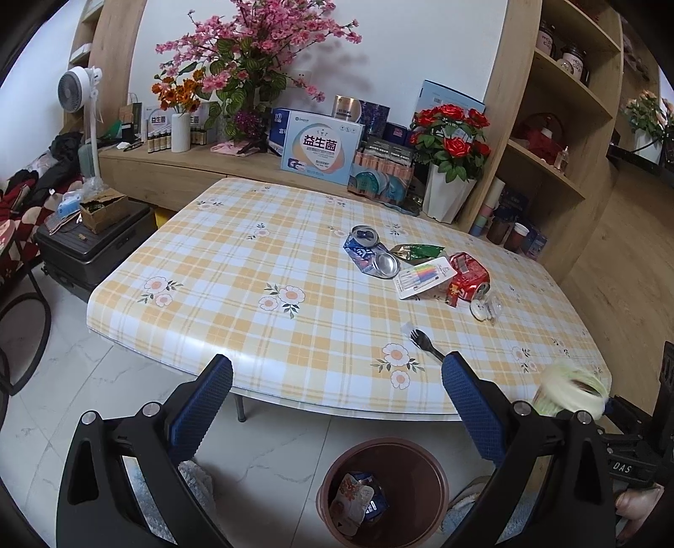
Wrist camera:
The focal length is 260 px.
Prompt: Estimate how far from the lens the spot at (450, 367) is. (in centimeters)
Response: Roughly 10.0 cm

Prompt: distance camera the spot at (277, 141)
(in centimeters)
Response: Roughly 101.6 cm

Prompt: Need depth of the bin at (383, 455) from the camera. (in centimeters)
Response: Roughly 48.6 cm

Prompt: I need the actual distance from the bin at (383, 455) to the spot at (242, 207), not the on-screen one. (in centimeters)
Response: Roughly 65.9 cm

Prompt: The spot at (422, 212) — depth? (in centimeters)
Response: Roughly 88.2 cm

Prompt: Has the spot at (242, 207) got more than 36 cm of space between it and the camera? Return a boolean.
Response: True

